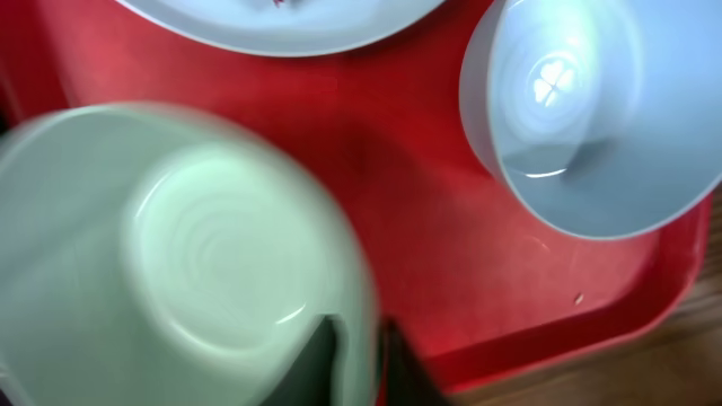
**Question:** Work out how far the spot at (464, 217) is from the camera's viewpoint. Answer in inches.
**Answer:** 7.2in

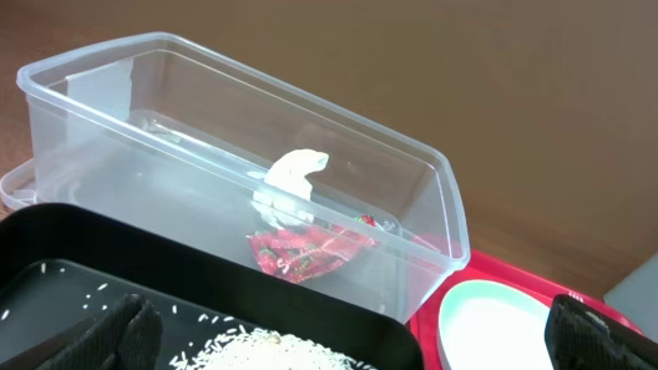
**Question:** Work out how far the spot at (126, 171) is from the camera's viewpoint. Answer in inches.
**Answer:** 10.7in

